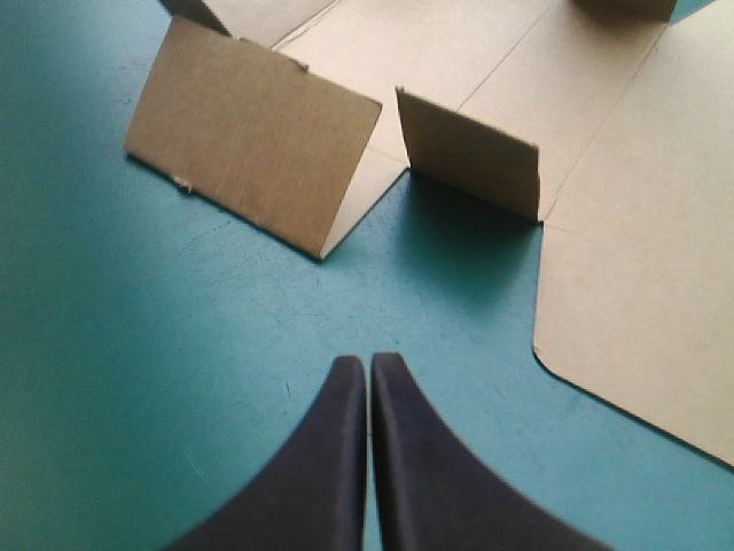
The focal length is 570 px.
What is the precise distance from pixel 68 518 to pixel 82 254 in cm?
15.8

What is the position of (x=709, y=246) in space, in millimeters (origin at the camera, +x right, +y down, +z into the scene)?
(215, -1, 357)

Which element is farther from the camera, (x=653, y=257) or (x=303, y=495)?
(x=653, y=257)

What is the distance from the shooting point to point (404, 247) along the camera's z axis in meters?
0.357

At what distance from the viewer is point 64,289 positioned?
33.6cm

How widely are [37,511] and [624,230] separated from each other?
1.168 ft

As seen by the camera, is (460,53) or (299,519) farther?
(460,53)

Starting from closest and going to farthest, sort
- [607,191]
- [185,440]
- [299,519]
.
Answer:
[299,519] → [185,440] → [607,191]

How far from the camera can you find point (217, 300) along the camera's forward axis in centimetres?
33.1

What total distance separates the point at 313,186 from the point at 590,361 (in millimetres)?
186

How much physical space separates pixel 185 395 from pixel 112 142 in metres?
0.222

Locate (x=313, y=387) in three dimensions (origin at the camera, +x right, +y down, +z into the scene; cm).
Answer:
(-2.6, 7.3, 29.5)

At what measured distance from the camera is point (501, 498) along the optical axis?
0.222 feet

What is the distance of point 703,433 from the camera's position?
0.919ft

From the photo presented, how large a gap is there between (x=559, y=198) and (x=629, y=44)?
21.6 cm

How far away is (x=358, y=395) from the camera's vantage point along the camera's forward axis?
0.320 feet

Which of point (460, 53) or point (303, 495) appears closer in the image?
point (303, 495)

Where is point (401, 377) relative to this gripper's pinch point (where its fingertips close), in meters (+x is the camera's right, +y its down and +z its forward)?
(0.006, -0.008, -0.016)

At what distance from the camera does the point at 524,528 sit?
0.061 m

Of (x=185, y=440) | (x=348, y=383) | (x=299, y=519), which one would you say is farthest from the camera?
(x=185, y=440)

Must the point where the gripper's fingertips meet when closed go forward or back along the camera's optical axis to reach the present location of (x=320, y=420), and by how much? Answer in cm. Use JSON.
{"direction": "back", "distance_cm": 3.1}

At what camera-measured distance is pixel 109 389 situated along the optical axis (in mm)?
295

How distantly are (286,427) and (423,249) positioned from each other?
0.138 metres

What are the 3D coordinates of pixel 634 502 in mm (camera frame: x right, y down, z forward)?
(123, 116, 260)

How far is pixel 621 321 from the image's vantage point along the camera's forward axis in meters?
0.321

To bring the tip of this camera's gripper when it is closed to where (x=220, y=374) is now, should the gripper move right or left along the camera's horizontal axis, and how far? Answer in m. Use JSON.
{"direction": "left", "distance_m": 0.076}

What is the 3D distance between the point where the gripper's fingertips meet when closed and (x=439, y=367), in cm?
18.9
